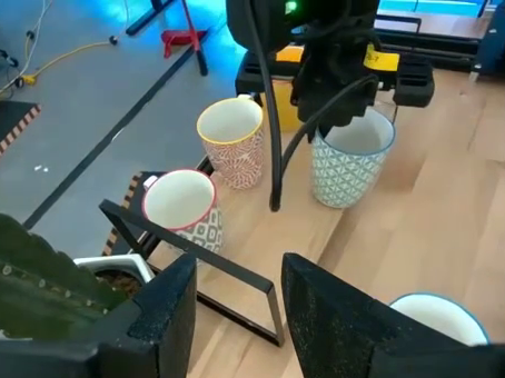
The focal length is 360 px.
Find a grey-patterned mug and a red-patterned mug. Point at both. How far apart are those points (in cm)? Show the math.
Grey-patterned mug: at (180, 206), depth ≈ 42.3 cm
Red-patterned mug: at (229, 122), depth ≈ 48.5 cm
Gap in the image plane ≈ 12.8 cm
Depth gap = 48.5 − 42.3 = 6.2 cm
Total distance = √(gap in the image plane² + depth gap²) = √(12.8² + 6.2²) = 14.2 cm
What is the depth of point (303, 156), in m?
0.550
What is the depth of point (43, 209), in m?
1.976
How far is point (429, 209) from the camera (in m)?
0.494
